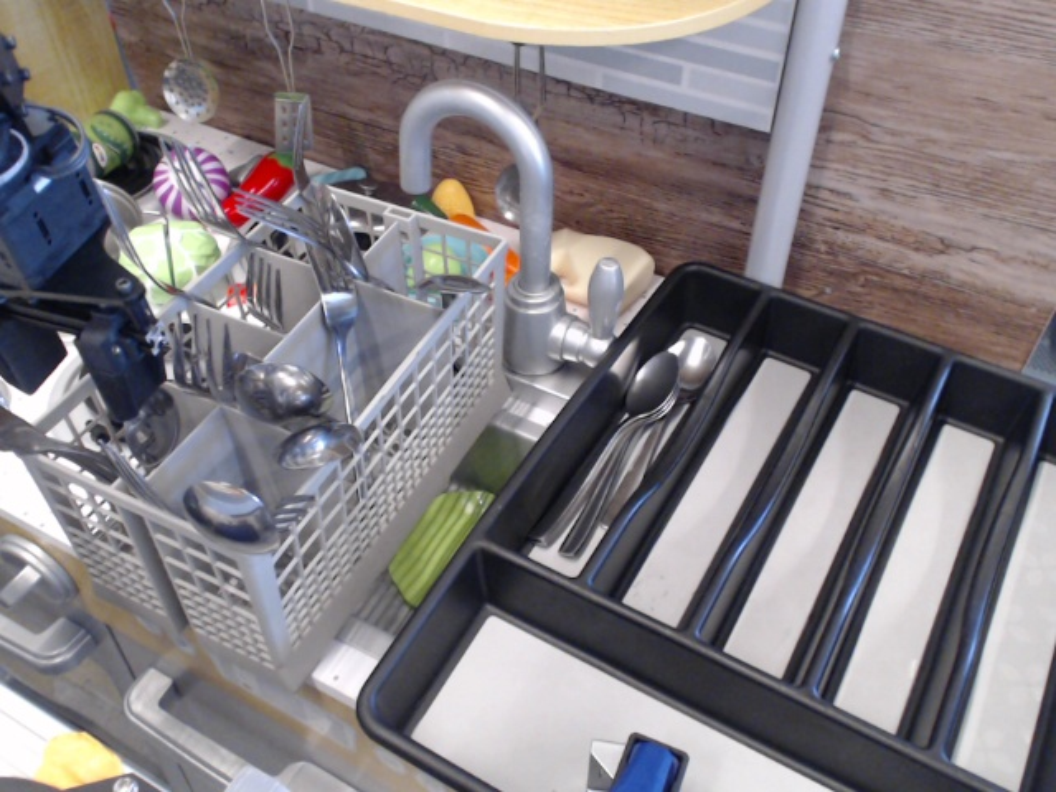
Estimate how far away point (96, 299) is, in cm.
34.9
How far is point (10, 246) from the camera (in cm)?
34.0
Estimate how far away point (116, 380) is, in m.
0.37
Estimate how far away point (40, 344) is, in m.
0.41
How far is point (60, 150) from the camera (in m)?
0.35
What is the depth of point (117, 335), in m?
0.36
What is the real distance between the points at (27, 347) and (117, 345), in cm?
6.7
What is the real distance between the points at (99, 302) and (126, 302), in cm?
1.0
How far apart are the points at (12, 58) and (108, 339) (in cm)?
9.8
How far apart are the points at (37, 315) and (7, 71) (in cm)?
9.2
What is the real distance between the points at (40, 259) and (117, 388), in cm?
5.4
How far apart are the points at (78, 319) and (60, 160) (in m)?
0.06
